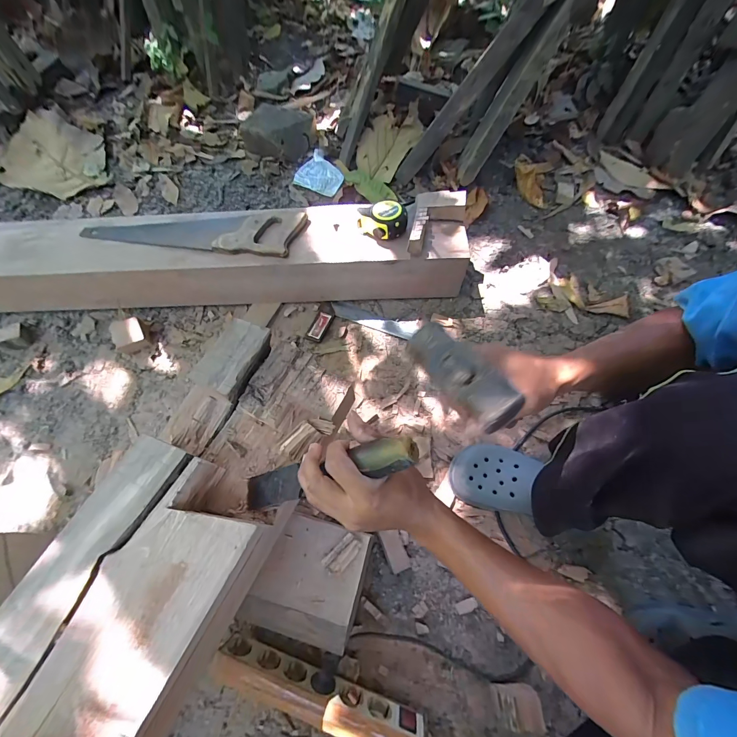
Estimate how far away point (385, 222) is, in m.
0.679
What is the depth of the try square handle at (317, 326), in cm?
81.8
